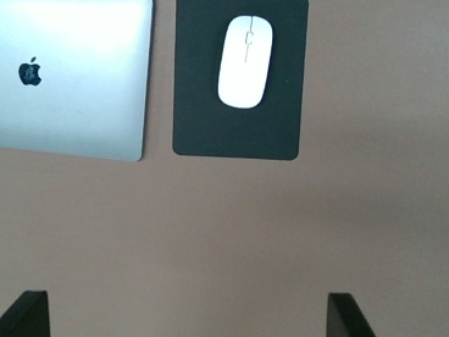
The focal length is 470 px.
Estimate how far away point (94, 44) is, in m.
0.594
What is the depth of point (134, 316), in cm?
66.3
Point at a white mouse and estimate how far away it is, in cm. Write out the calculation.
Position in the image: (250, 34)
Opposite edges: (237, 108), (252, 16)
Size in pixels = √((252 − 237)² + (108 − 16)²) = 93 px
Actual size ≈ 11.4 cm
Distance from the camera = focal length × actual size / size in pixels = 470 × 11.4 / 93 = 57.6 cm
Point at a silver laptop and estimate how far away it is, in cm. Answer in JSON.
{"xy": [27, 66], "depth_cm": 60.3}
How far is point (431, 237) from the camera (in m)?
0.629
